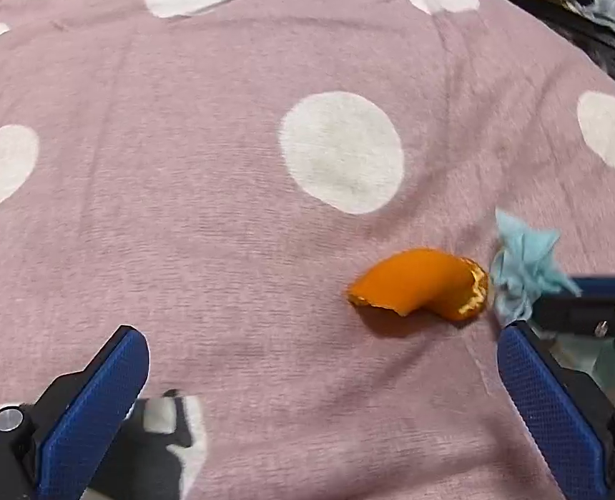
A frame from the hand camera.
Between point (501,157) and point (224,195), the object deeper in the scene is point (501,157).
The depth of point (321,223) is 7.8 inches.
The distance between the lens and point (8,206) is 7.0 inches.
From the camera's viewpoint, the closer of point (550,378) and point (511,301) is point (550,378).
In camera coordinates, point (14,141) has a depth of 8.1 inches.
